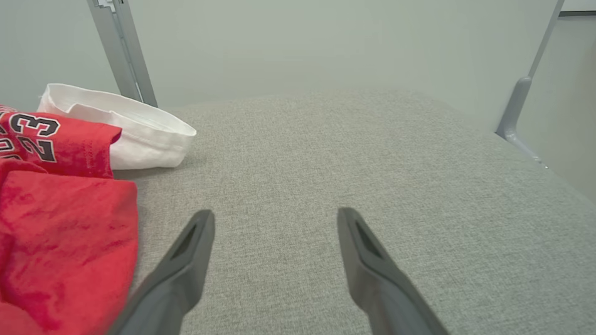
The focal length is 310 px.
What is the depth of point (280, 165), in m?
0.287
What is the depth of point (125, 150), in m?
0.255
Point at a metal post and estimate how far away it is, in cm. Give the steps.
Position in the image: (117, 38)
Edges: (101, 42), (136, 31)
Size in the image = √((136 - 101)² + (42 - 31)²) = 37 px
Physical size ≈ 7.5 cm
Depth = focal length × physical size / size in the image = 310 × 7.5 / 37 = 62.8 cm
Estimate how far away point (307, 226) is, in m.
0.227
